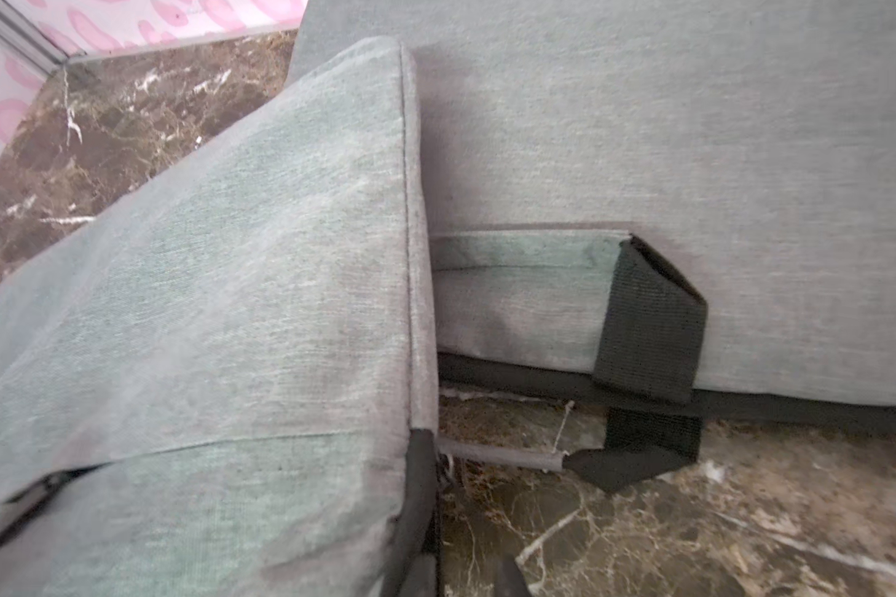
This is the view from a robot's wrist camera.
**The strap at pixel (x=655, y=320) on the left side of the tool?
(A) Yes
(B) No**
B

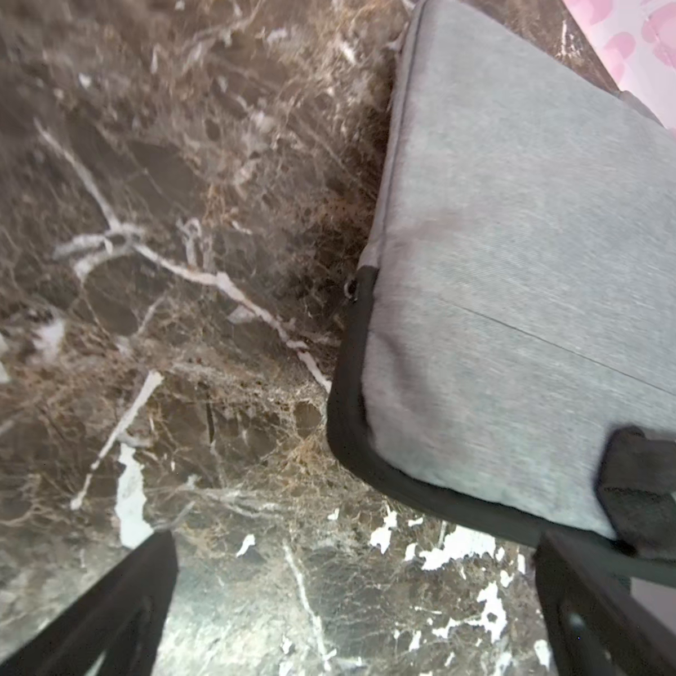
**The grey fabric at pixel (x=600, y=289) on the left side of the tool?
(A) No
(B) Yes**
A

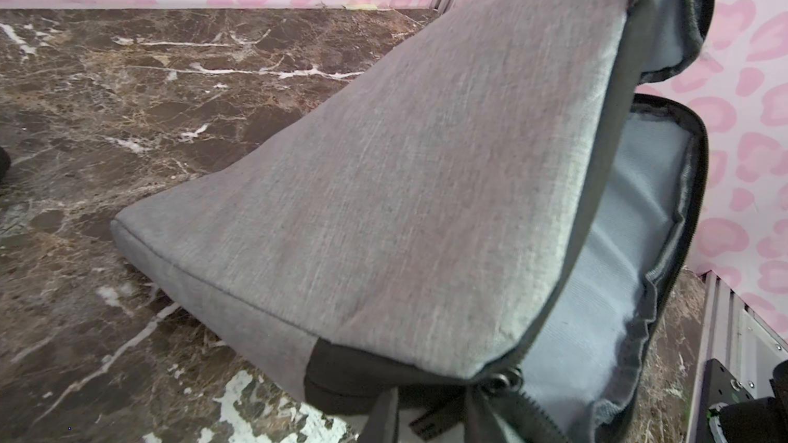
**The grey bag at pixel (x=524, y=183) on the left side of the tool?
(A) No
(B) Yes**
A

